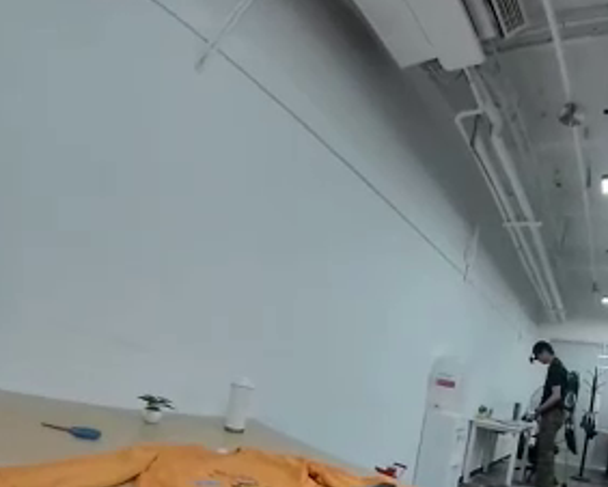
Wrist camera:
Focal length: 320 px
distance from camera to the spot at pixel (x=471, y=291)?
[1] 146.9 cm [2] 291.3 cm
2
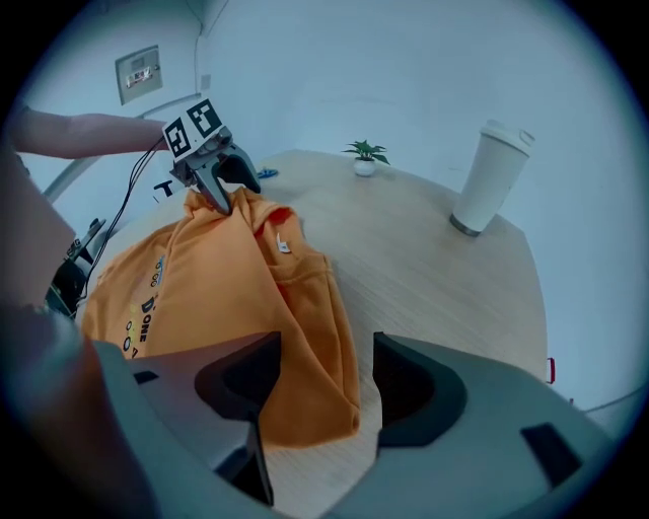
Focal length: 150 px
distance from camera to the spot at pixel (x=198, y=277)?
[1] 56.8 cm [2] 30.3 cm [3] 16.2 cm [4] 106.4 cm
3
